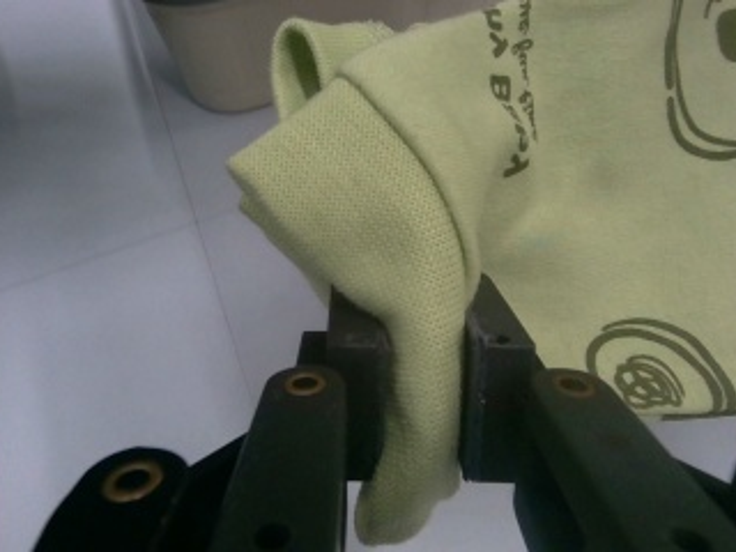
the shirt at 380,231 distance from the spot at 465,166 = 1.9 cm
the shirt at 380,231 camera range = 8.1 cm
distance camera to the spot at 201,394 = 21.2 cm
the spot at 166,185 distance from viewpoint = 26.1 cm
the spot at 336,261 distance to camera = 8.4 cm
